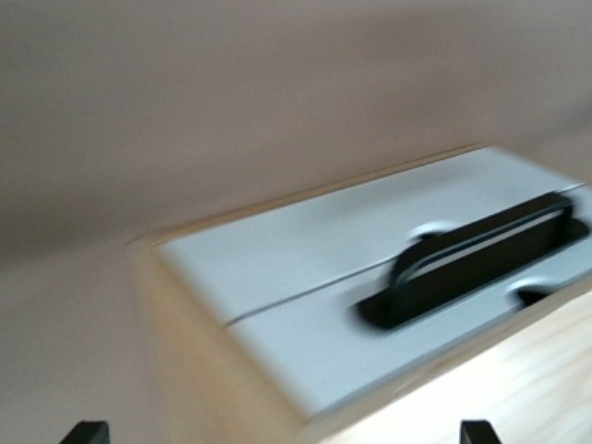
Given the spot at pixel 237,148 and the spot at pixel 511,376, return the one closer to the camera.
the spot at pixel 511,376
camera to the spot at pixel 376,101 distance pls
No need to be exact.
475 mm
What's the depth to the spot at pixel 241,209? No need to be exact.
442 mm
Let me know the depth of the spot at pixel 235,359. No need to be exact.
306 mm
Guess how far the spot at pixel 25,383 is from the lens. No need to be exact.
399 mm
What depth does the camera see the spot at pixel 350,252 at? No need to be exact.
391 mm
I'm wondering how far the spot at pixel 237,148 is from the spot at pixel 241,209. No need to be exact.
48 mm
